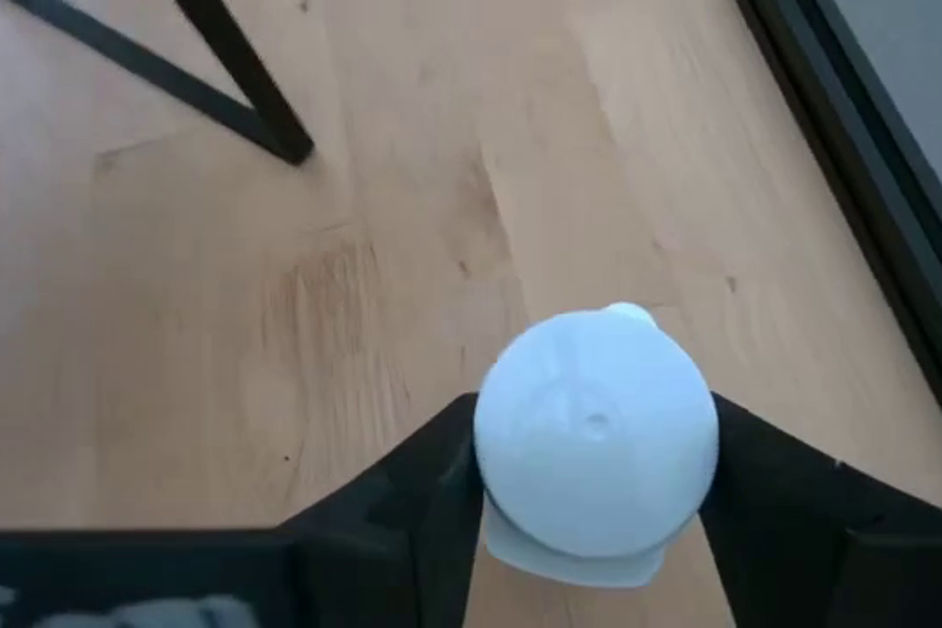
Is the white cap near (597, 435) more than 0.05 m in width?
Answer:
no
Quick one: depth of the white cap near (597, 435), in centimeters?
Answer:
8.3
